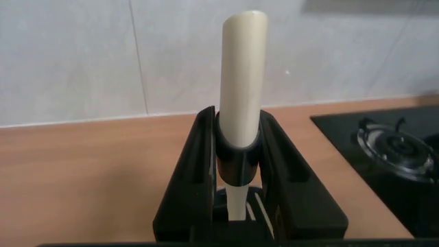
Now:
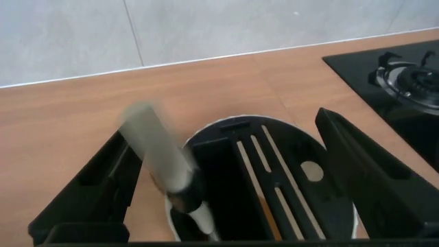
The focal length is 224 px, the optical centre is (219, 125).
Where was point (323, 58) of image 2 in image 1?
[311, 117]
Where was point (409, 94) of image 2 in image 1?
[385, 156]
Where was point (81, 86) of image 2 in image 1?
[88, 129]
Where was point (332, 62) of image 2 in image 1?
[318, 121]
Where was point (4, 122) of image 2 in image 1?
[12, 160]
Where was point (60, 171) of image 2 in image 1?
[60, 214]
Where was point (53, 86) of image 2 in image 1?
[62, 127]
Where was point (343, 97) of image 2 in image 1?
[328, 156]
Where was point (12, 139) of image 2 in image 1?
[17, 178]
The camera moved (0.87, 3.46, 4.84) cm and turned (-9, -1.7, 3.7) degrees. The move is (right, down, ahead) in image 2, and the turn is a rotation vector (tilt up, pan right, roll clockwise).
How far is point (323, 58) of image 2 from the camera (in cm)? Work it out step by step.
In image 1: (311, 117)
Lens distortion: small
Without the rotation = (311, 117) rotated by (9, 1.7, -3.7) degrees = (319, 75)
Disparity in y = 75 - 58 = 17 px
Pixels from centre = 75 - 125 = -50 px
Depth = (focal length * move down - pixels from centre * move ahead) / disparity = (224 * 3.46 - (-50) * 4.84) / 17 = (775.04 - (-242)) / 17 = 1017.04 / 17 = 59.8 cm
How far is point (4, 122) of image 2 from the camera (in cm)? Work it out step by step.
In image 1: (12, 160)
Lens distortion: too large to triangulate
Estimated depth: about 45.7 cm
